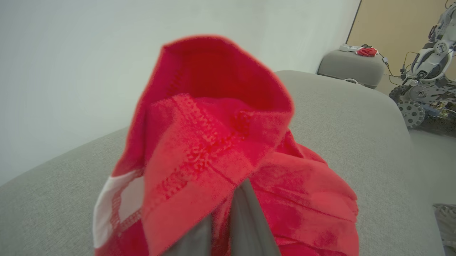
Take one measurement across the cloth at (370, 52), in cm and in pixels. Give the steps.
Real size ≈ 18.6 cm
Opposite edges: (356, 52), (378, 52)
Size in the image = 378 − 356 = 22 px
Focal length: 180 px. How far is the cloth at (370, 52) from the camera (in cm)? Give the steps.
Distance from the camera = focal length × real size / size in the image = 180 × 18.6 / 22 = 152.2 cm
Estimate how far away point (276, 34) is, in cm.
63.4
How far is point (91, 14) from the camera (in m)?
0.249
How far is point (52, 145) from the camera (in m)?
0.292
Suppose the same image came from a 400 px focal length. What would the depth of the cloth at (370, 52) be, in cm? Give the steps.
Distance from the camera = focal length × real size / size in the image = 400 × 18.6 / 22 = 338.2 cm
